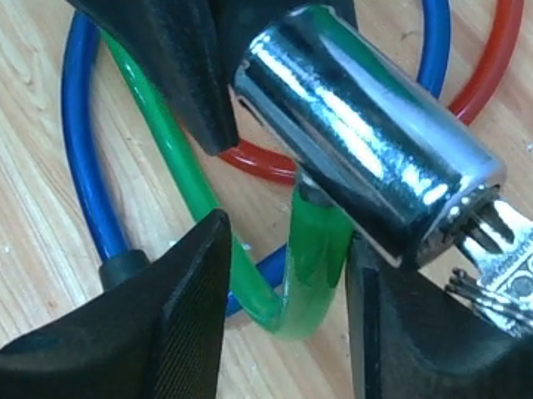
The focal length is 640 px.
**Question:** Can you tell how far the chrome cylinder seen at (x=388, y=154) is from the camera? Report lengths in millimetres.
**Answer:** 87 millimetres

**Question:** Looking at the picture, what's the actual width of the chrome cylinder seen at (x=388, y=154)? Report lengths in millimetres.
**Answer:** 20 millimetres

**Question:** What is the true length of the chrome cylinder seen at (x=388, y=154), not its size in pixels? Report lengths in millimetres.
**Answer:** 40 millimetres

